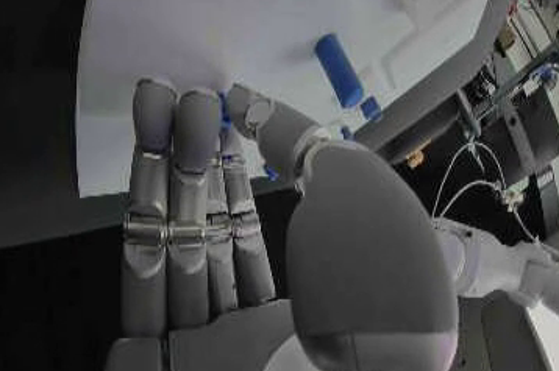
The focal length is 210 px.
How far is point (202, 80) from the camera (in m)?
0.111
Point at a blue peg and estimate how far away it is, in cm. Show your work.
Position in the image: (338, 70)
Edges: (321, 36), (357, 107)
Size in the image = √((357 - 321)² + (107 - 36)²) = 80 px
Physical size ≈ 4.3 cm
Distance = focal length · physical size / size in the image = 210 · 4.3 / 80 = 11.3 cm
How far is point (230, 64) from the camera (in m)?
0.110
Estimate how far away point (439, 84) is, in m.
0.375
